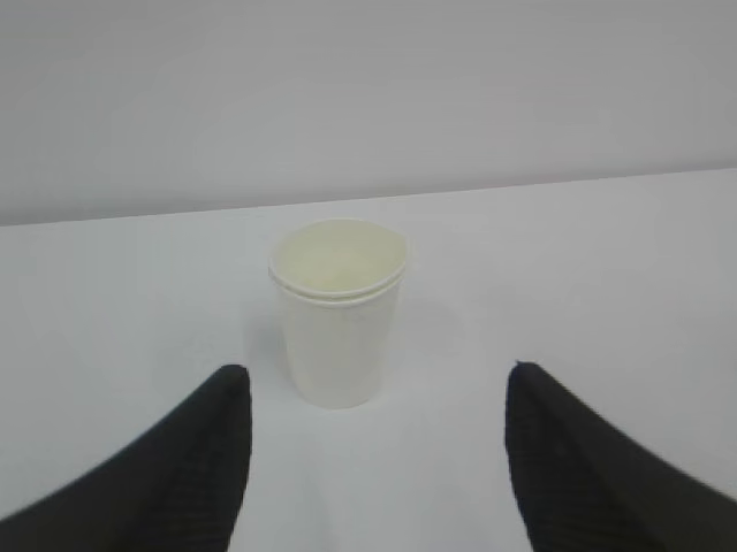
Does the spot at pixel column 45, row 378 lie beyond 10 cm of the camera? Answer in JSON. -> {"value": true}
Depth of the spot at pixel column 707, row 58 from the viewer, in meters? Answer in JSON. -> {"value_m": 0.549}
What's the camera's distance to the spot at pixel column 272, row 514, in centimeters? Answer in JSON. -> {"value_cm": 25.6}
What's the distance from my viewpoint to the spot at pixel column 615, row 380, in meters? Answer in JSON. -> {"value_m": 0.339}
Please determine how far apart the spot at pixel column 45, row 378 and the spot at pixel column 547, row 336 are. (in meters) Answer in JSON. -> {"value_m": 0.302}
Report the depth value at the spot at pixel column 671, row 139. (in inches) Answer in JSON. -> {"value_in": 23.7}
